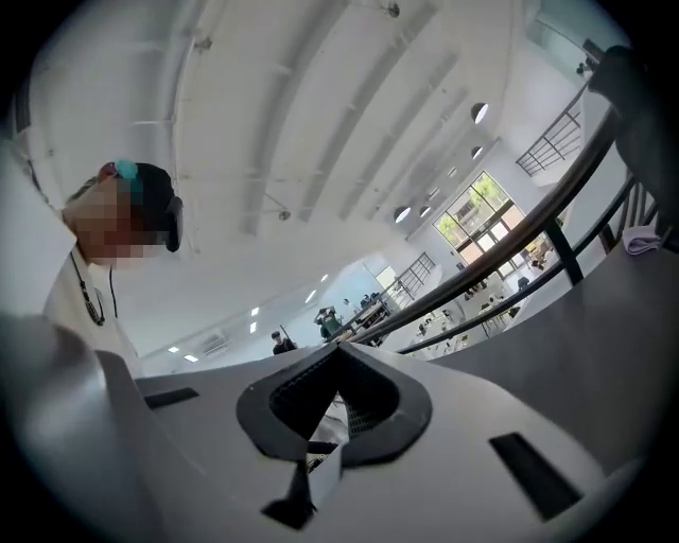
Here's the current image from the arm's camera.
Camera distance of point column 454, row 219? Approximately 6.01 m.
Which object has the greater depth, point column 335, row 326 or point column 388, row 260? Point column 388, row 260.
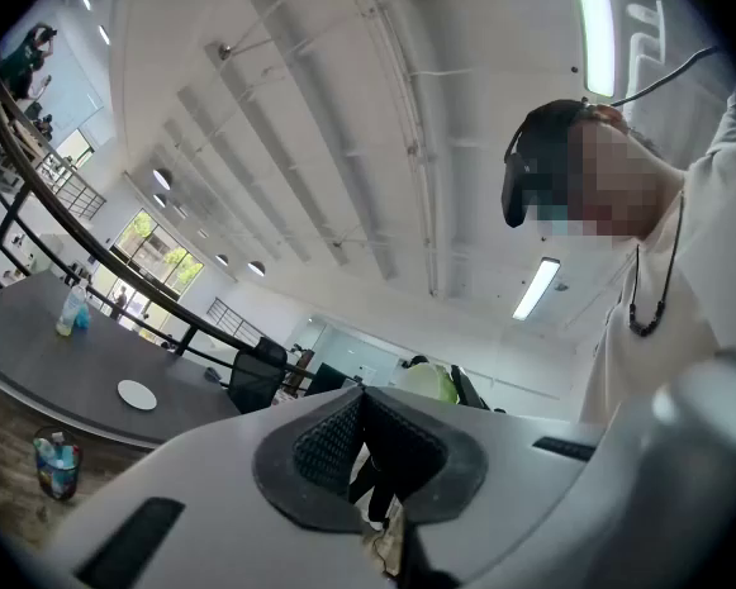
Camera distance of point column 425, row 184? Approximately 1.92 m.
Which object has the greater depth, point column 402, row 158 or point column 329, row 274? Point column 329, row 274.
